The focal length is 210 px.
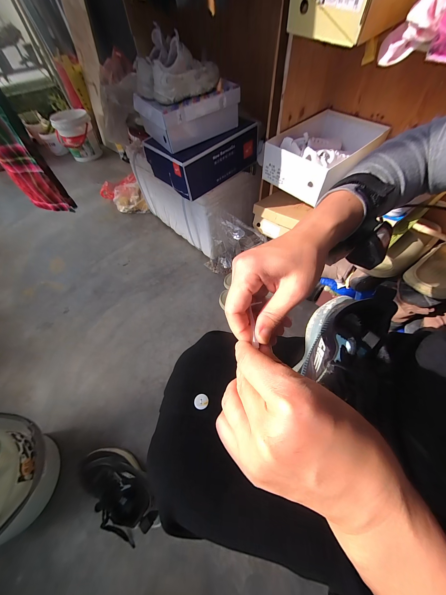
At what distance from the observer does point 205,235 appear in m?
0.87

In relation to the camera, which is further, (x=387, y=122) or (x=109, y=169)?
(x=109, y=169)

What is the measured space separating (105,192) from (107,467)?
1.34 meters

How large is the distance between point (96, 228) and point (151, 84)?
2.633 feet

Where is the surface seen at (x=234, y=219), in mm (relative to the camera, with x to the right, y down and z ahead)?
(42, -275, 735)

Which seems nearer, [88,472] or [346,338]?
[346,338]

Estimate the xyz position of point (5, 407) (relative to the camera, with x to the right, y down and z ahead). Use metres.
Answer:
(-0.714, 0.361, 0.684)

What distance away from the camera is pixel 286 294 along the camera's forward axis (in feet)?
0.57

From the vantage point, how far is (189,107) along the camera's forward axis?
0.53 meters

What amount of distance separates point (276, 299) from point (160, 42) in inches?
27.53

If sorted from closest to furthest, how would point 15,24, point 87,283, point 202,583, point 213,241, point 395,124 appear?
point 202,583 < point 395,124 < point 213,241 < point 87,283 < point 15,24

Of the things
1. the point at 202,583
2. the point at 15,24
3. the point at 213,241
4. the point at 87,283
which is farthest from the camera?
the point at 15,24

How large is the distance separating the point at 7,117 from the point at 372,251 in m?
0.70

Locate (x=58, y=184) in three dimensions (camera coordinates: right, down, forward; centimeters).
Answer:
(-43.8, -30.0, 55.6)

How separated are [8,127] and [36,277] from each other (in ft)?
2.42

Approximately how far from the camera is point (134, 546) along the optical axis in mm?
508

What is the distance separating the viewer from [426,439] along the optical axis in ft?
0.80

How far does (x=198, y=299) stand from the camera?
2.901 ft

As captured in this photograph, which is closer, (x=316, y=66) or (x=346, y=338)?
(x=346, y=338)

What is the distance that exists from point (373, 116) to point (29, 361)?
1.37 metres

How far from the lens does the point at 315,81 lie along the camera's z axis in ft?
1.80

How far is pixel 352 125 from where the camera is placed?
63.2 centimetres

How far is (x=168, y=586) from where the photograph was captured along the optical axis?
0.47 m
